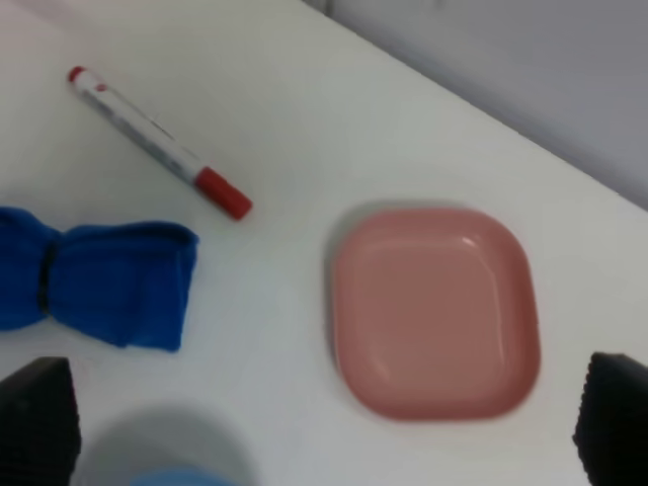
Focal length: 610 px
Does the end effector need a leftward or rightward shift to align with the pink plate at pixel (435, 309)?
Confirmed: right.
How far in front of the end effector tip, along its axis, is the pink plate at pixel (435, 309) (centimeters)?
About 25.0 cm.
